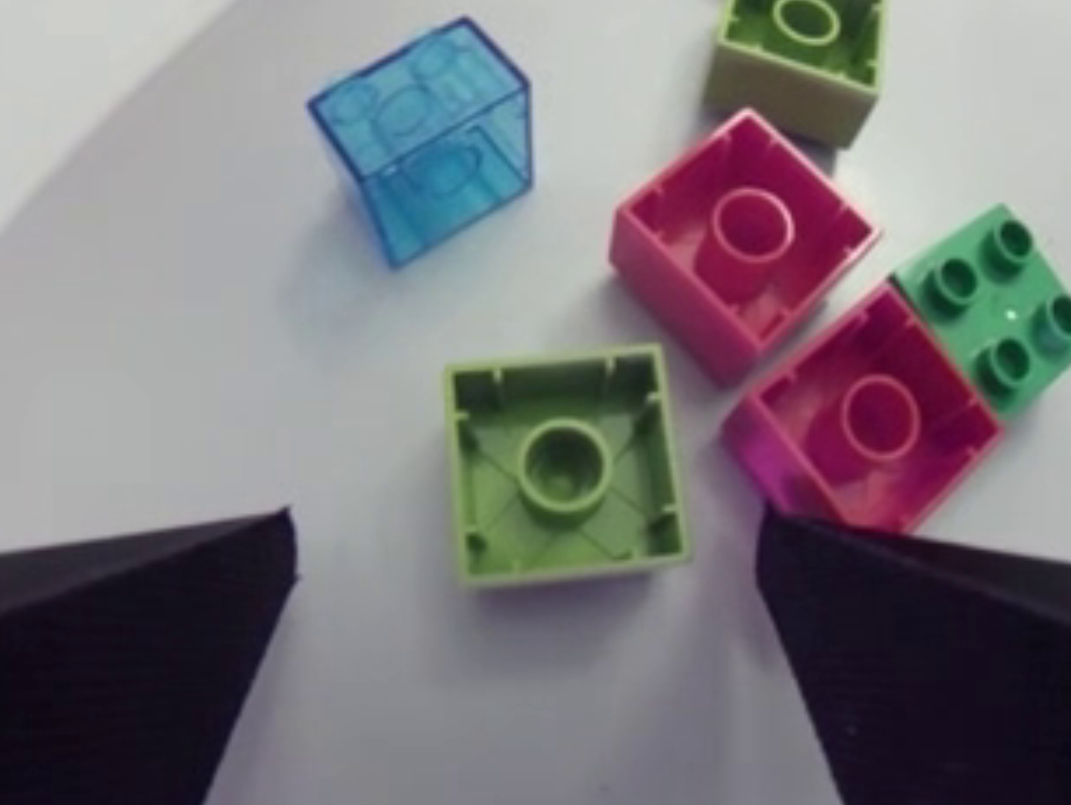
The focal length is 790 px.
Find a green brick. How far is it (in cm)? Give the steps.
Location: (561, 421)
Edge pixels: (551, 359), (575, 574)
Size in the image = √((575 - 551)² + (574 - 359)²) = 216 px
Real size ≈ 3.1 cm
Distance = focal length × real size / size in the image = 790 × 3.1 / 216 = 11.3 cm
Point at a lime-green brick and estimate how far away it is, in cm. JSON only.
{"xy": [803, 22], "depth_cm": 14.2}
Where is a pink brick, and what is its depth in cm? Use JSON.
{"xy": [740, 232], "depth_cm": 12.7}
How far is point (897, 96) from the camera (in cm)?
15.6
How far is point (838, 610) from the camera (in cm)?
8.3
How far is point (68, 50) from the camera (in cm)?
16.7
